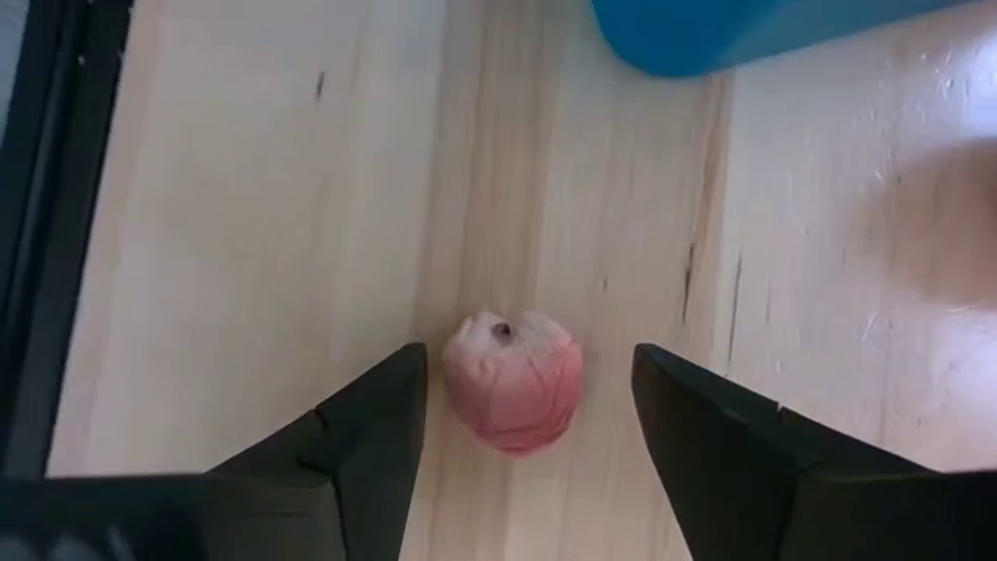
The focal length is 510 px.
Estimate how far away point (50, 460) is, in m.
0.106
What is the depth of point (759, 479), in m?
0.067
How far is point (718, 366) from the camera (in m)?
0.119
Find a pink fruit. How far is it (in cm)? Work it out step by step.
Position in the image: (514, 379)
Edges: (446, 384), (583, 384)
Size in the image = 583 - 446 = 137 px
Physical size ≈ 2.6 cm
Distance from the camera = focal length × physical size / size in the image = 510 × 2.6 / 137 = 9.7 cm
